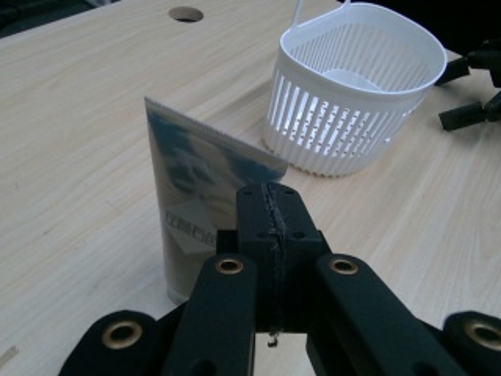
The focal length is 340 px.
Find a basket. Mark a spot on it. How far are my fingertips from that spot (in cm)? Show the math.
Where the fingertips would meet: at (263, 210), depth ≈ 11.4 cm
Basket: at (362, 60), depth ≈ 36.5 cm
Forward = object depth - fingertip depth = 36.5 - 11.4 = 25.1 cm
Right of the fingertips ≈ 12.8 cm
Down from the fingertips ≈ -14.5 cm
Distance = √(forward² + right² + down²) = √(25.1² + 12.8² + (-14.5)²) = 31.7 cm
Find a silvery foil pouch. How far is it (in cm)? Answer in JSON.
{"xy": [209, 165], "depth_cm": 12.7}
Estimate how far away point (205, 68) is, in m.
0.402
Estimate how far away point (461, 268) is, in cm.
27.7
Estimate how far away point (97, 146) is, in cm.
30.5
